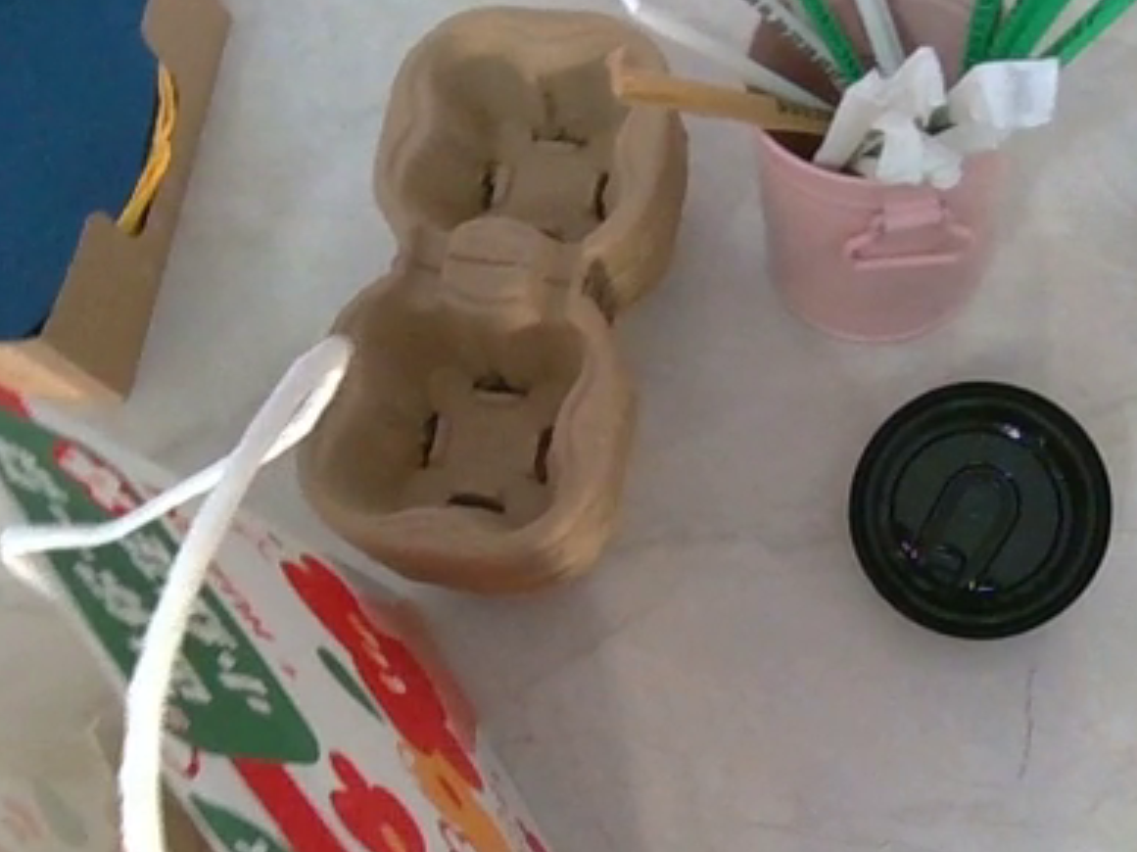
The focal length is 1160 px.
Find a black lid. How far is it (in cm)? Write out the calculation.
Location: (979, 486)
Endpoints: (850, 509), (1109, 509)
Size in pixels = 1109 - 850 = 259 px
Physical size ≈ 8.9 cm
Distance from the camera = focal length × physical size / size in pixels = 1160 × 8.9 / 259 = 39.9 cm
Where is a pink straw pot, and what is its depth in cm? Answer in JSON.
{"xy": [874, 262], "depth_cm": 40.7}
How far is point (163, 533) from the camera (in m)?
0.245
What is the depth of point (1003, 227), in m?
0.483
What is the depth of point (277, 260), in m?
0.513
